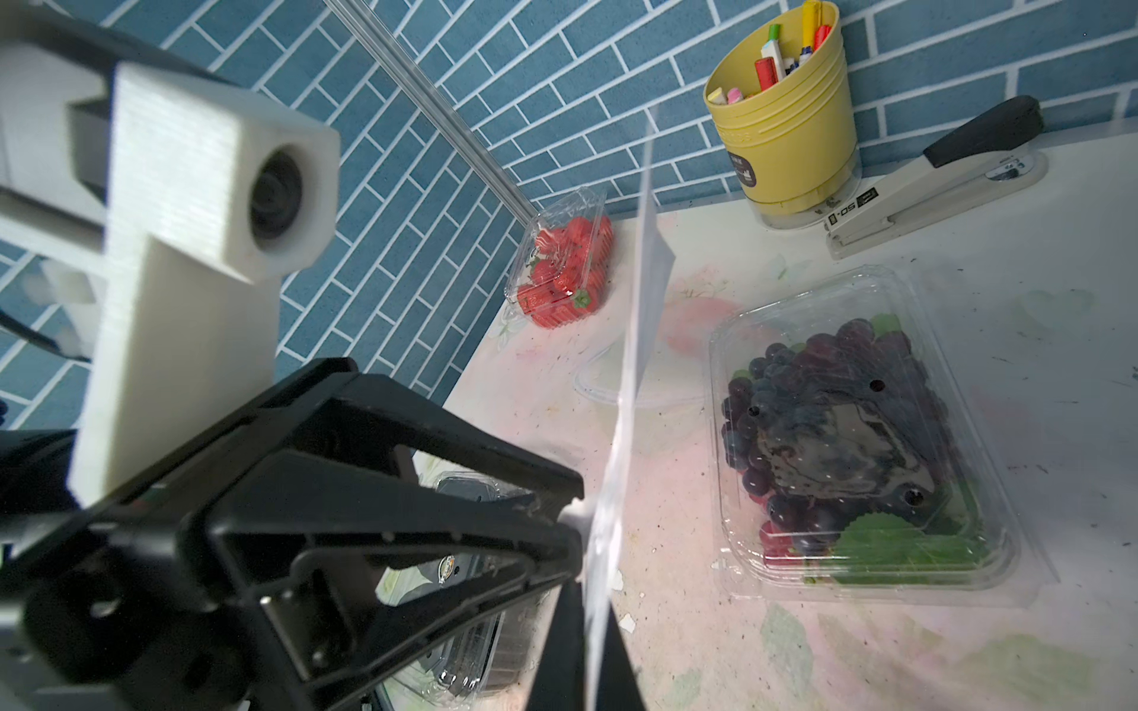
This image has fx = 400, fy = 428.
A gripper closing on the stapler at pixel 981,161 needs an opening of about 6.0 cm.
Seen from the camera, the stapler at pixel 981,161 lies at a depth of 32.4 cm.
